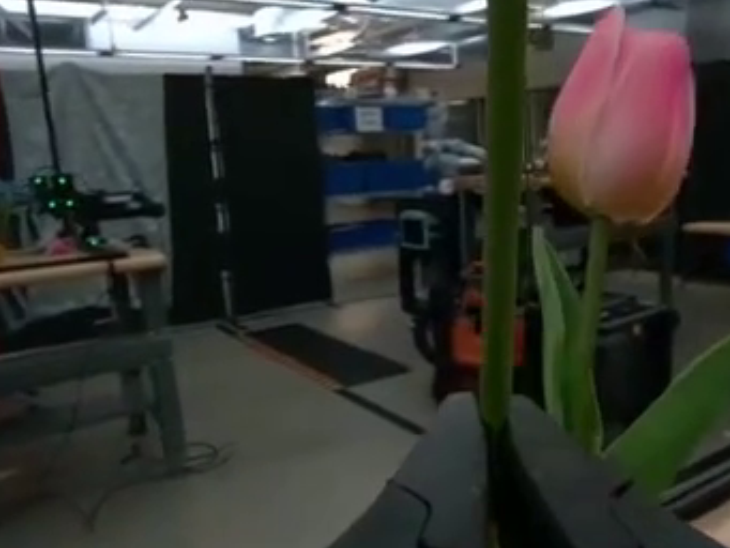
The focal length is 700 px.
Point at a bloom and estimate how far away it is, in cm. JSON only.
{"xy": [619, 142], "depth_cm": 14.7}
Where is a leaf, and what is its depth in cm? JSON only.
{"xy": [654, 448], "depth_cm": 14.2}
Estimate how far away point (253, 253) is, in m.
4.604
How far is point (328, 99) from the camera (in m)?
5.231
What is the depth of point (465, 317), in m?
3.125
